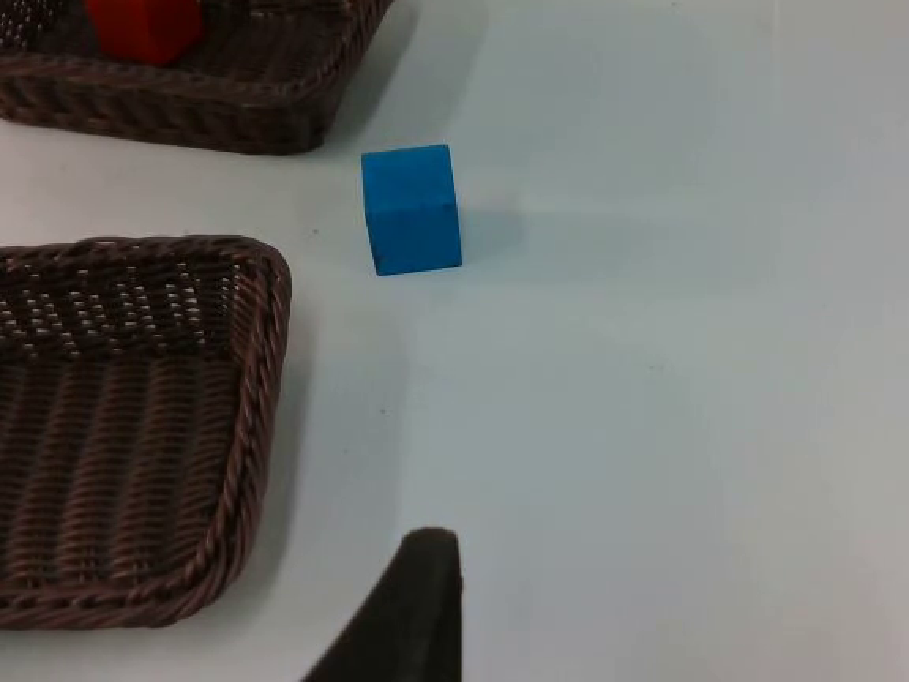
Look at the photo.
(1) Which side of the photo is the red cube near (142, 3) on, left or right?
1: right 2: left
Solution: 2: left
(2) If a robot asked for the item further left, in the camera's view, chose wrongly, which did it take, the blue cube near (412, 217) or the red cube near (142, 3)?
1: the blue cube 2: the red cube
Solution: 1: the blue cube
